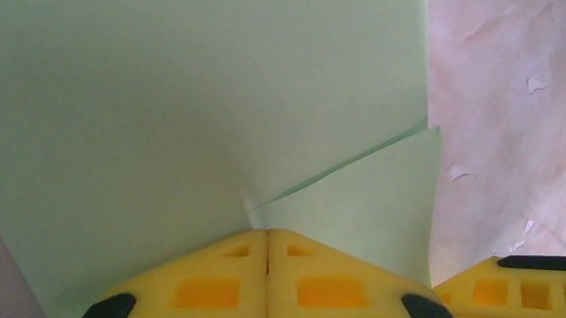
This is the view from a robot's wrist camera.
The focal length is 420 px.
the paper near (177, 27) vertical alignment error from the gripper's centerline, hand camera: 2.0 inches up
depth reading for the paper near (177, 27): 2.8 inches
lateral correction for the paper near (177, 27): 0.6 inches to the left
